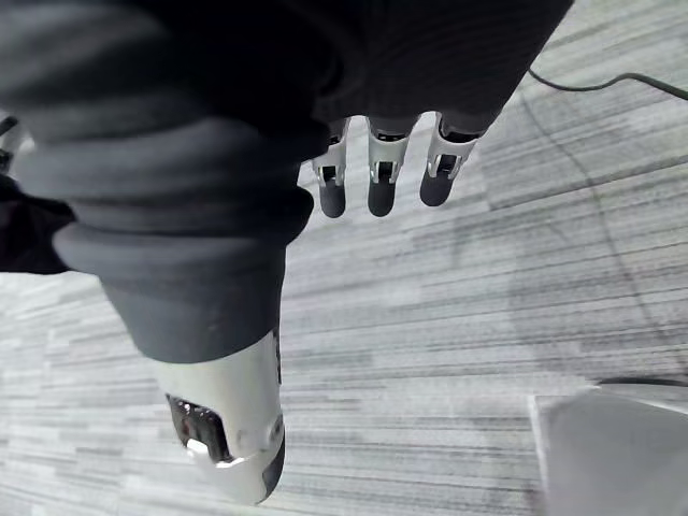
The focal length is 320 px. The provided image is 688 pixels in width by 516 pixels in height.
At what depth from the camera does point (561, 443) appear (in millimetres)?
450

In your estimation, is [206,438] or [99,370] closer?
[206,438]

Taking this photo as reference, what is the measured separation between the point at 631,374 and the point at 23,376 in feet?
5.569

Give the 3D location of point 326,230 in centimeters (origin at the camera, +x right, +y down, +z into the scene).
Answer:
(-2.2, -8.5, 71.6)

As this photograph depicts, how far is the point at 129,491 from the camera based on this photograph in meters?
0.815

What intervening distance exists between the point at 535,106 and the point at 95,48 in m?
0.706

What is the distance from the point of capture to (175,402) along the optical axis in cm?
7.4

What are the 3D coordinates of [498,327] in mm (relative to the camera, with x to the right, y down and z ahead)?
(262, 94, 524)

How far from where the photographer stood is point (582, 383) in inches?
18.02

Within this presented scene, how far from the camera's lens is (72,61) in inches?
1.80

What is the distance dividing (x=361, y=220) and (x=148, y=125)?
25.57 inches

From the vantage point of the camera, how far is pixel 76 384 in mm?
990

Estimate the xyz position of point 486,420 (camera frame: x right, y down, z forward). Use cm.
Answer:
(23.2, 23.5, 50.1)

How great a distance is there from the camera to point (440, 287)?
579mm

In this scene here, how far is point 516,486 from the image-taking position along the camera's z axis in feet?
1.517

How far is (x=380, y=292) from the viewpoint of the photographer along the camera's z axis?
0.628m

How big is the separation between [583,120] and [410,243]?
34.4cm

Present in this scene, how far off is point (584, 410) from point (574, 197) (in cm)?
32.2

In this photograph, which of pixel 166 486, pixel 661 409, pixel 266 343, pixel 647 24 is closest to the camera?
pixel 266 343

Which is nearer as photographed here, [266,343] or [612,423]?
[266,343]

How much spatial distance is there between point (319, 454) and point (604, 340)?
50.4cm

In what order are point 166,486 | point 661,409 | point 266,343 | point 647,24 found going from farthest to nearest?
1. point 166,486
2. point 647,24
3. point 661,409
4. point 266,343

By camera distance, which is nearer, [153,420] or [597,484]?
[597,484]
